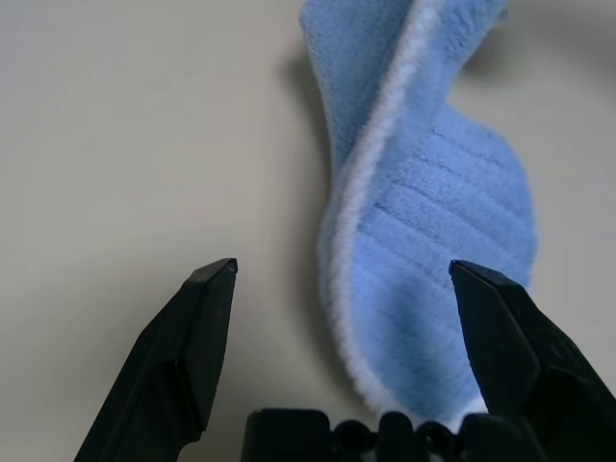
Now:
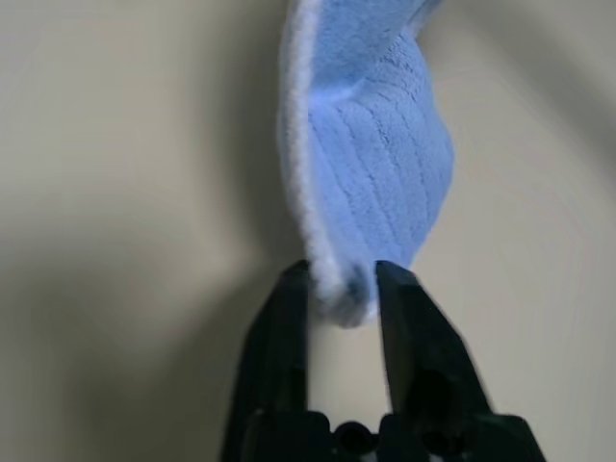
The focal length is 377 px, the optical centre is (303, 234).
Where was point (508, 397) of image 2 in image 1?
out of view
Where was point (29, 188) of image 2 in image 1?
[139, 249]
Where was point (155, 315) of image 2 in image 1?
[229, 361]
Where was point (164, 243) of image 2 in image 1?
[240, 296]
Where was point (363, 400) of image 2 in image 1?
out of view
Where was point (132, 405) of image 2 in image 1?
[205, 443]
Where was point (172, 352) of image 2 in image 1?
[242, 397]
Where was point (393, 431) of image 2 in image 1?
on the gripper
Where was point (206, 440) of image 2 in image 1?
out of view
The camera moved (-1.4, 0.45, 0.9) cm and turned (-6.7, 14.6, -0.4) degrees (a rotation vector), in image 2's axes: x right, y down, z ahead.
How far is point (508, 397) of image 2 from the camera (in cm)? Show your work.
Same point in image 1: out of view, so can't triangulate
Depth ≈ 17.1 cm
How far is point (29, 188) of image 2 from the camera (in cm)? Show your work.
Same point in image 1: (139, 249)
Lens distortion: small
Corrected for the turn = (139, 249) rotated by (6.7, -14.6, 0.4) degrees = (7, 202)
Shift in x = 7 − 29 = -22 px
Pixels from centre = 7 − 303 = -296 px
Depth = (focal length × move right − pixels from centre × move ahead) ÷ shift = (377 × (-1.4) − (-296) × 0.9) ÷ (-22) = (-527.8 − (-266.4)) ÷ (-22) = -261.4 ÷ (-22) = 11.9 cm
